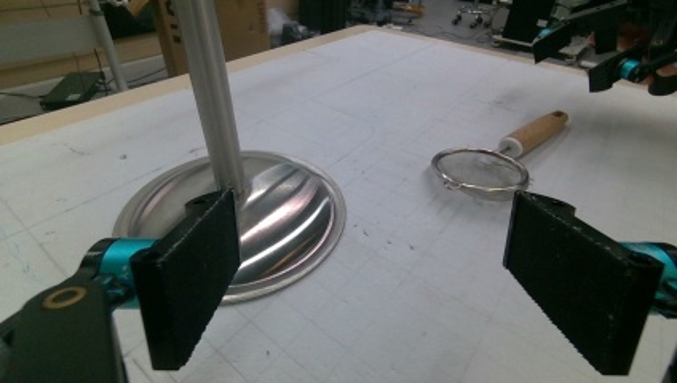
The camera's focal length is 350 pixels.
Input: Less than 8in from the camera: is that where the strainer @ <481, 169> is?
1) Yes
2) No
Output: 2)
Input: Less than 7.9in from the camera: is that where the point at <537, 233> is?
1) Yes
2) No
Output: 1)
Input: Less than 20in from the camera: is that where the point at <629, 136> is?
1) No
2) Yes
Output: 2)
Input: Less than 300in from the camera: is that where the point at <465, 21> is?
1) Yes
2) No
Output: 1)
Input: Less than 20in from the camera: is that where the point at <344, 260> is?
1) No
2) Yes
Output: 2)
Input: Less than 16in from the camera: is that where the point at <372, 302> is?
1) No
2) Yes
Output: 2)
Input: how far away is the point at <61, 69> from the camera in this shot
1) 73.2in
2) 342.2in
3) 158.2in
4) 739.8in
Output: 1)
